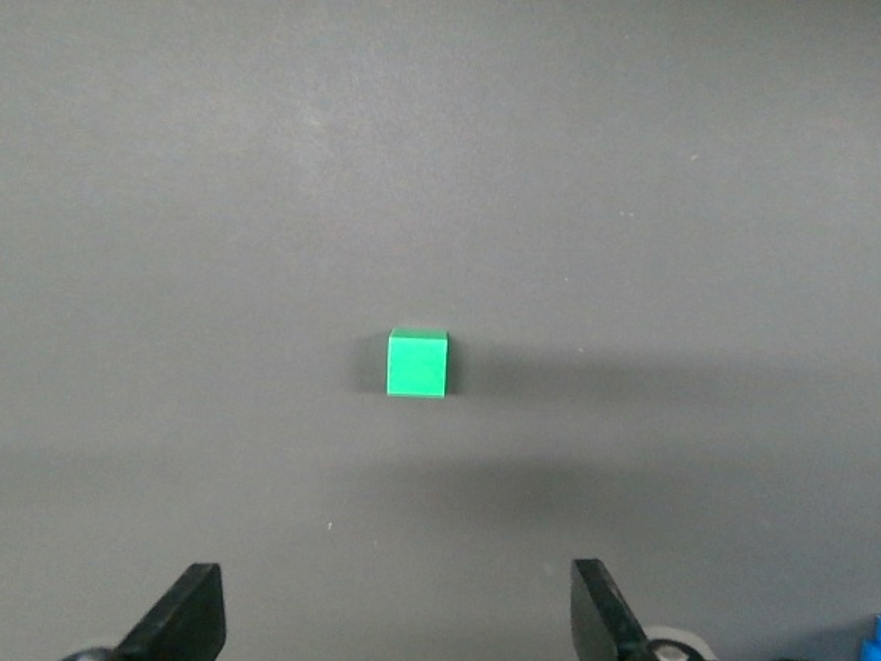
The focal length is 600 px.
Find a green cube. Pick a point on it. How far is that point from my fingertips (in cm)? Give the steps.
Where the fingertips would meet: at (399, 600), depth ≈ 16.4 cm
Green cube: at (417, 352), depth ≈ 35.6 cm
Ahead = object depth - fingertip depth = 35.6 - 16.4 = 19.2 cm
Right of the fingertips ≈ -0.1 cm
Down from the fingertips ≈ -7.6 cm
Total distance = √(ahead² + right² + down²) = √(19.2² + (-0.1)² + (-7.6)²) = 20.6 cm
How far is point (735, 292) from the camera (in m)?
0.379
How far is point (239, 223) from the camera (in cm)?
37.1
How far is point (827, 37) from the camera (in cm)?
34.6
